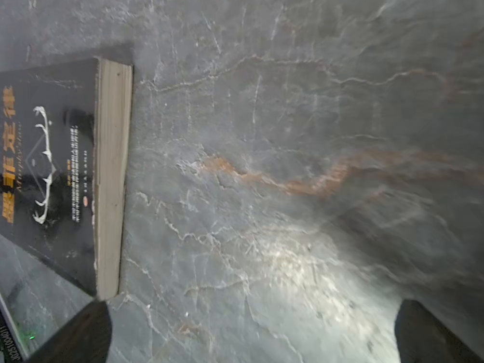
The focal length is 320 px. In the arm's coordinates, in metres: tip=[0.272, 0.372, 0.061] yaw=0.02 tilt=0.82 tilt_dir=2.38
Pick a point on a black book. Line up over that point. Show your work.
Black book: pixel (59, 107)
Going straight down, the gripper lands at: (320, 273)
Offset right in the image ≈ -0.192 m
Offset up in the image ≈ 0.082 m
Image right, in the arm's axes = (cos(yaw), sin(yaw)) = (cos(0.02), sin(0.02)) = (1.000, 0.020)
Image up, in the arm's axes = (-sin(yaw), cos(yaw)) = (-0.020, 1.000)
Move = offset right × image right + offset up × image up = -0.192 × (1.000, 0.020) + 0.082 × (-0.020, 1.000) = (-0.194, 0.078) m
New position = tip + move = (0.272, 0.372) + (-0.194, 0.078) = (0.078, 0.450) m
Distance to move = √((-0.194)² + 0.078²) = 0.209 m
Lined up to begin with (within 0.02 m)? 0.209 ≥ 0.02, so no
